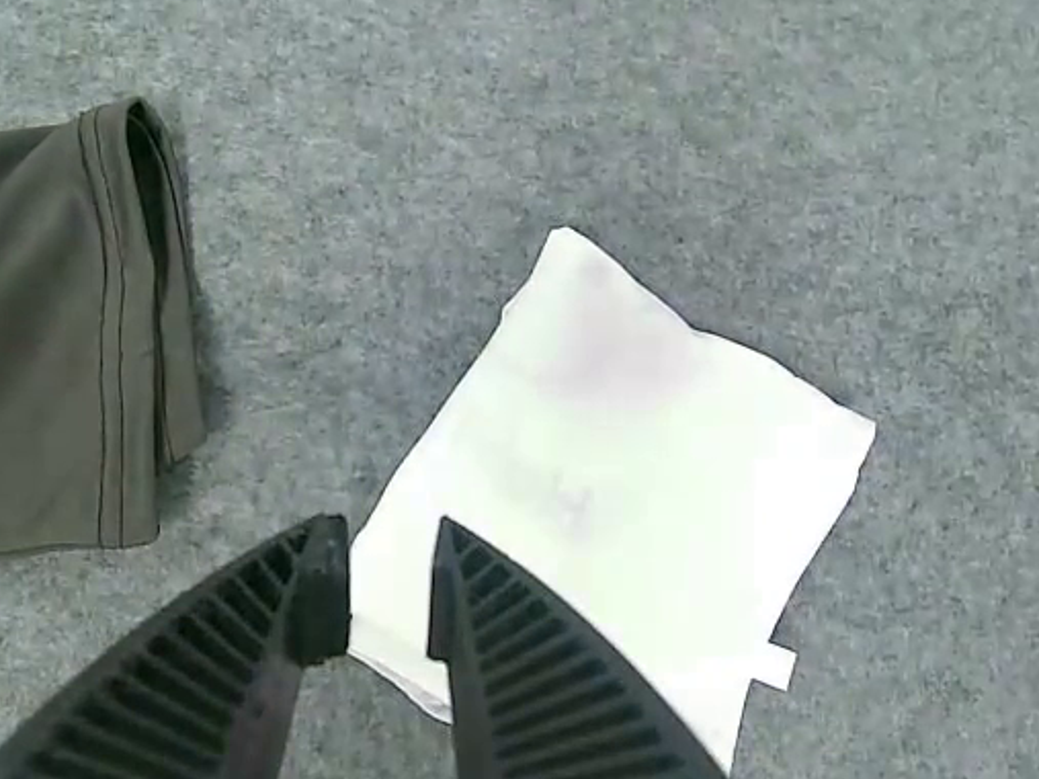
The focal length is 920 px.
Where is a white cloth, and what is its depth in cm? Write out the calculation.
Pixel: (636, 456)
Opposite edges: (430, 426), (792, 659)
Apparent span = sqrt((792 - 430)^2 + (659 - 426)^2) = 431 px
Real span: about 15.0 cm
Distance from the camera = focal length * real span / apparent span = 920 * 15.0 / 431 = 32.0 cm
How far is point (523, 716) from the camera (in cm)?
9.4
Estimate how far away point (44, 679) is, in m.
0.307
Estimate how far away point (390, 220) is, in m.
0.355
